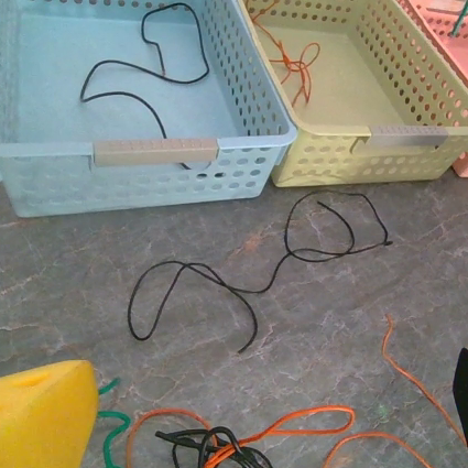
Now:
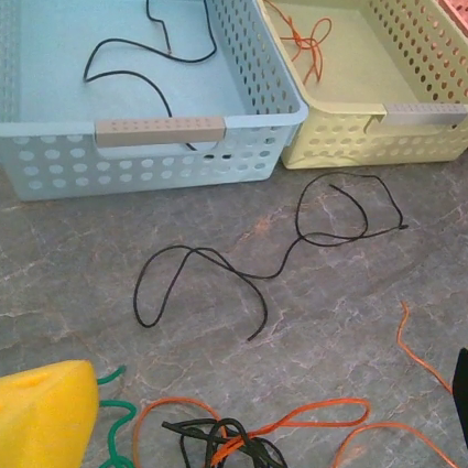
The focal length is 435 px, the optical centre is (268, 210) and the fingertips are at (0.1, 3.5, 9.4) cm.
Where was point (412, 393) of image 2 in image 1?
[396, 404]
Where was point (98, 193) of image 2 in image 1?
[94, 210]
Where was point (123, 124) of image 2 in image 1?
[120, 145]
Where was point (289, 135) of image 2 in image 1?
[278, 156]
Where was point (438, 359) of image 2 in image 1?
[422, 371]
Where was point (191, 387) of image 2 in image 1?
[183, 398]
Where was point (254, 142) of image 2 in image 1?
[245, 162]
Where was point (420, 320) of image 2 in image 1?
[404, 333]
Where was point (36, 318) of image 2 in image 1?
[33, 332]
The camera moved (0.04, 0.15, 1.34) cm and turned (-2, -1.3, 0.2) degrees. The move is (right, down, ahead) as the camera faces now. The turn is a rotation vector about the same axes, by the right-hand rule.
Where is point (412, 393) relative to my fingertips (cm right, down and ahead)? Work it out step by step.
Match in image 1: (396, 404)
Lens distortion: small
With the camera's turn undone = (396, 404) rotated by (2, 1.3, -0.2) degrees = (405, 387)
Parallax in x = 405 - 412 = -7 px, too small to triangulate
Depth by eye ~ 29.3 cm
Right of the camera ~ 9.8 cm
Down from the camera ~ 12.5 cm
Offset = (right, down, depth) - fingertips = (9.8, 12.5, 29.3) - (0.1, 3.5, 9.4) = (9.7, 9.0, 19.9) cm
Between the fingers? no
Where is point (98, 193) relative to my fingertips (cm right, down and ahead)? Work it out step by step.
Match in image 1: (94, 210)
Lens distortion: small
With the camera's turn undone = (94, 210) rotated by (2, 1.3, -0.2) degrees = (105, 195)
Parallax in x = 105 - 98 = 7 px, too small to triangulate
Depth by eye ~ 31.6 cm
Right of the camera ~ -12.5 cm
Down from the camera ~ -1.2 cm
Offset = (right, down, depth) - fingertips = (-12.5, -1.2, 31.6) - (0.1, 3.5, 9.4) = (-12.6, -4.7, 22.2) cm
Between the fingers? no
